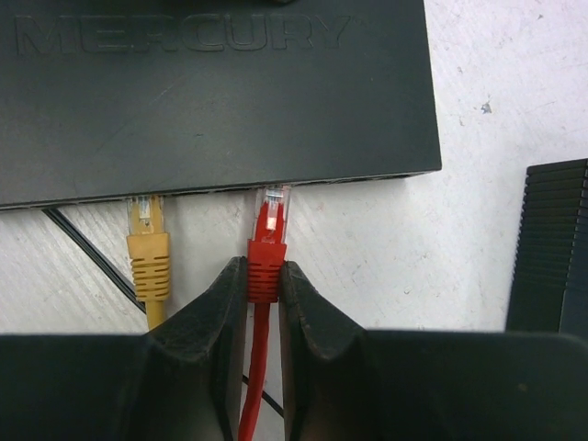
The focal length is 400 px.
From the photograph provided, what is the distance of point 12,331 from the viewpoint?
0.132m

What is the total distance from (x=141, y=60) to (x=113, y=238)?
6.2 cm

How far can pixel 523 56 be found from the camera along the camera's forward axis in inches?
7.17

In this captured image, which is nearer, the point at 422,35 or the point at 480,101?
the point at 422,35

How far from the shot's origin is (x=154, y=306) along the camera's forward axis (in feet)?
0.440

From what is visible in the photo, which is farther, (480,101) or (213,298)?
(480,101)

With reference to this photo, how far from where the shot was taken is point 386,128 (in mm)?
138

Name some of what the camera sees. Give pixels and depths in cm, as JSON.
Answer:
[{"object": "black switch", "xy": [179, 102], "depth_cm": 12.2}, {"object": "red plug", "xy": [265, 253], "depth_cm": 13.8}, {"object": "yellow plug", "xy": [148, 253], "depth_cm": 13.1}]

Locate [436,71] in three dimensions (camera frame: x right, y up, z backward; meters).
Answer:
(0.060, 0.063, -0.172)

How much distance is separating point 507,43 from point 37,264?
21.2 centimetres

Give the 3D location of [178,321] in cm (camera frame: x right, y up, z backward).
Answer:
(-2.5, -2.2, -8.6)

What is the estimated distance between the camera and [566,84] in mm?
187

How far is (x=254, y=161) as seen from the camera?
0.127 meters

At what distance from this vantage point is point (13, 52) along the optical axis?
0.112m

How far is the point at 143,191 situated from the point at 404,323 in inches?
4.51

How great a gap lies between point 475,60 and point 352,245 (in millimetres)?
98

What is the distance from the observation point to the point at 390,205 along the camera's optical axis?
0.544 ft

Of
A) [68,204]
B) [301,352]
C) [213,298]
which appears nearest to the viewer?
[301,352]
